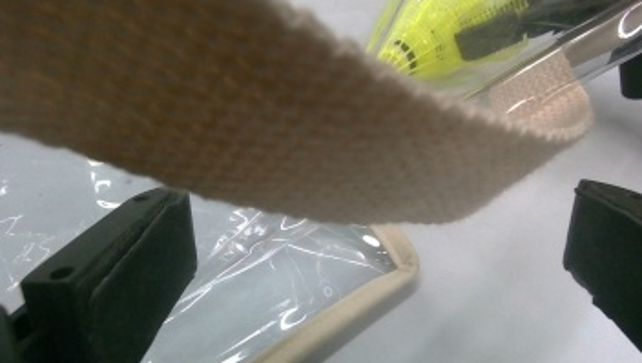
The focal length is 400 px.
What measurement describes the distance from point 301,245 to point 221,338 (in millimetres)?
49

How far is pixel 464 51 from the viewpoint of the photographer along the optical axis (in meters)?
0.263

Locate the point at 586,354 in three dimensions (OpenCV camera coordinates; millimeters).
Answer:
(107, 70, 155)

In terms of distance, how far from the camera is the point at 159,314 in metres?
0.078

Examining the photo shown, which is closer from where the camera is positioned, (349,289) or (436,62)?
(349,289)

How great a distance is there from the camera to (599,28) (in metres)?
0.108

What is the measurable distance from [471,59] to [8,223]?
269 mm

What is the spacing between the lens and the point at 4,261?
0.154m

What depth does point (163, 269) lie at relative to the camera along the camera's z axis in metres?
0.078

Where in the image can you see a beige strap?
(179, 90)

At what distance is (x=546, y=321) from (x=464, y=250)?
0.044 metres

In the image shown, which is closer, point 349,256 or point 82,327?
point 82,327

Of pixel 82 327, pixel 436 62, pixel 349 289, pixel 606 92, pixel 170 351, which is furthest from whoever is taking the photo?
pixel 606 92

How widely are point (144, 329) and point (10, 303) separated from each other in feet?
0.327

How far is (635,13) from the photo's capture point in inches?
4.08

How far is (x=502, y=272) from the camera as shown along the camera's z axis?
7.06 inches

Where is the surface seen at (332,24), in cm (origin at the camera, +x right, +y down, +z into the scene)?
(1.1, -14.0, 34.9)

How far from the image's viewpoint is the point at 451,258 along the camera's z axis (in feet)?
0.597
